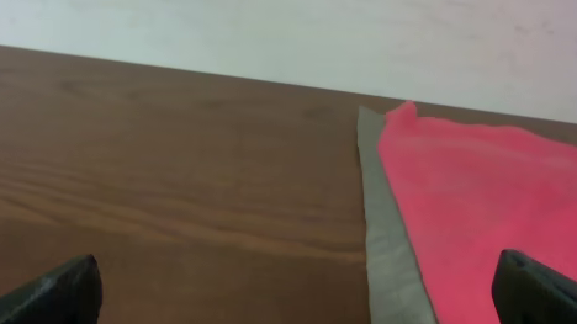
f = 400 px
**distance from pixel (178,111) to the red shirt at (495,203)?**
About 37.3 centimetres.

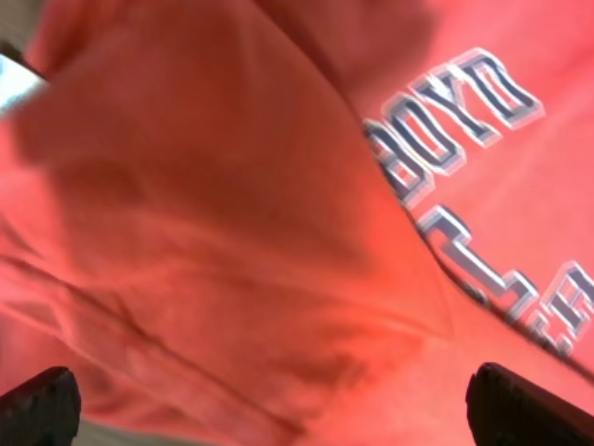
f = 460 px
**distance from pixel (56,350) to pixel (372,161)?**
About 15.7 centimetres.

